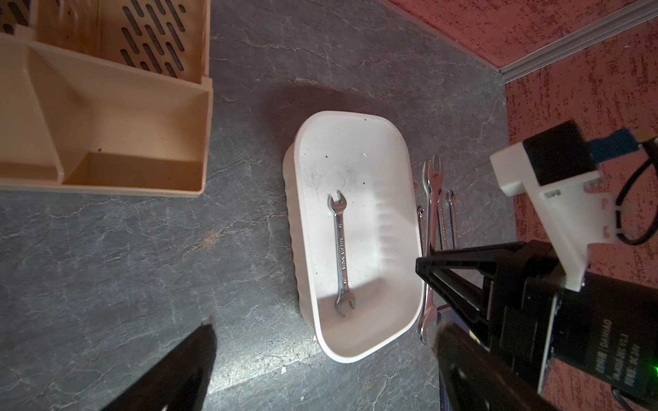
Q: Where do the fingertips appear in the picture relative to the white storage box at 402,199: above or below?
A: In the picture, the fingertips are below the white storage box at 402,199.
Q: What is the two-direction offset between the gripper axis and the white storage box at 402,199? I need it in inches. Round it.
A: Go 4 inches to the right and 2 inches down.
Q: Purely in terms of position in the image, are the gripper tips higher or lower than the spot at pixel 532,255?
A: The gripper tips are lower in the image.
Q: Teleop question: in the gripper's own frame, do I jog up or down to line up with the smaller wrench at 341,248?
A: For pointing at the smaller wrench at 341,248, the required vertical shift in the tool frame is down.
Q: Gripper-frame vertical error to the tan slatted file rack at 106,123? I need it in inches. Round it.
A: You'd move 2 inches up.
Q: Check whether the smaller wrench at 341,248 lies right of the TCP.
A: yes
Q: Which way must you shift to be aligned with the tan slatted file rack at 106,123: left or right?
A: I'm going with left.
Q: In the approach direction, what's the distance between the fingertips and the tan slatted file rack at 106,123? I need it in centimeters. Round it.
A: 14 centimeters in the pointing direction.
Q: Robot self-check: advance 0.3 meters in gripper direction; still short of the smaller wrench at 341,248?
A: no
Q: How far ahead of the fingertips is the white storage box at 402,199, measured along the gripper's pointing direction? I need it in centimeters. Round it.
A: 22 centimeters along the approach axis.
